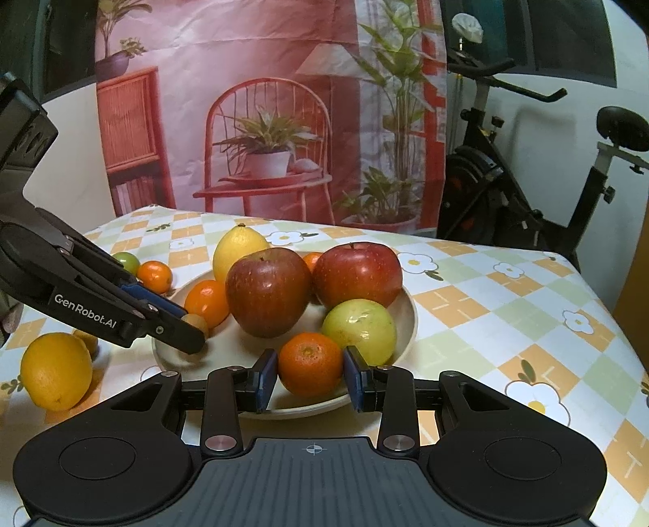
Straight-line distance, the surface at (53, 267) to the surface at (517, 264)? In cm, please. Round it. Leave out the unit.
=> 44
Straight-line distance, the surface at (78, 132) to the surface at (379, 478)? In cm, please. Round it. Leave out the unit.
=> 139
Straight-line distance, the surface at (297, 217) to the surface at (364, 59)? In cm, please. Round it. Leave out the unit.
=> 61
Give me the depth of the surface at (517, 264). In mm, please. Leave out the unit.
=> 321
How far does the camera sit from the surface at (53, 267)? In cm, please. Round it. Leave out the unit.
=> 10
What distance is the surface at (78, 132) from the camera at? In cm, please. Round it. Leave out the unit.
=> 83
